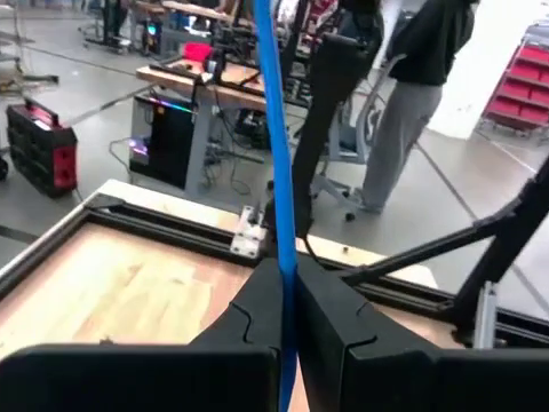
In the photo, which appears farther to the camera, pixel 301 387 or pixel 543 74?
pixel 543 74

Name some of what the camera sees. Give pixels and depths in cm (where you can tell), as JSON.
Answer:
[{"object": "cable", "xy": [272, 139]}, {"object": "person", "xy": [423, 80], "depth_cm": 223.8}]

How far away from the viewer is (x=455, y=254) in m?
2.577

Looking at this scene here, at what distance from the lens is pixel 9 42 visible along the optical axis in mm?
4285

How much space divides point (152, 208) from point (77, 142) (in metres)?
1.514

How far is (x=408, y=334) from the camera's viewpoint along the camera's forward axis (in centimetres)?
6.4

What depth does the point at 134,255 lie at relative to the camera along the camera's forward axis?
645mm

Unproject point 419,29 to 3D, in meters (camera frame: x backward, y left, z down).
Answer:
(-2.112, -0.799, -0.981)

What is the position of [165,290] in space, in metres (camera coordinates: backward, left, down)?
(-0.595, 0.180, 0.138)

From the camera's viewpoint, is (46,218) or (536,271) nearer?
(46,218)

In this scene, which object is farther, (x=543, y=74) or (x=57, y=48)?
(x=543, y=74)

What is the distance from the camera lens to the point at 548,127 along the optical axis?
5.857 meters

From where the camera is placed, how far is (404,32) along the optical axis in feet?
7.059

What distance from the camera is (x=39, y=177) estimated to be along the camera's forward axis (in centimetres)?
202.1

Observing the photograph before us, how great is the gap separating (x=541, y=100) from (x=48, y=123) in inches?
252.84

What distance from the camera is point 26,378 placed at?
3.4cm

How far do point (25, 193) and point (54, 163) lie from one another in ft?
0.910

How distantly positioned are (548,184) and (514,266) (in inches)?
99.04
